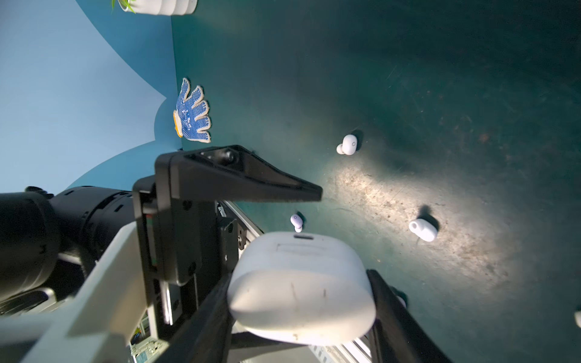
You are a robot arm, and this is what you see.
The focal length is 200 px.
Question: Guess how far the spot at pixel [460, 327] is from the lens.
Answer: Roughly 200 millimetres

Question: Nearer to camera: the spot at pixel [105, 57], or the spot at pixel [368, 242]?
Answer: The spot at pixel [368, 242]

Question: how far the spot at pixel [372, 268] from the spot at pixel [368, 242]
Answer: Roughly 33 millimetres

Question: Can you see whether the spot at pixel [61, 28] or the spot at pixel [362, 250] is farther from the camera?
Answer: The spot at pixel [61, 28]

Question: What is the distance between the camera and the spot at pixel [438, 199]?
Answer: Roughly 190 millimetres

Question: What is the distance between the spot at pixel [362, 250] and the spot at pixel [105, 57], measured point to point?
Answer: Roughly 685 millimetres

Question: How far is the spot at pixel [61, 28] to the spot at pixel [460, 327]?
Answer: Roughly 816 millimetres

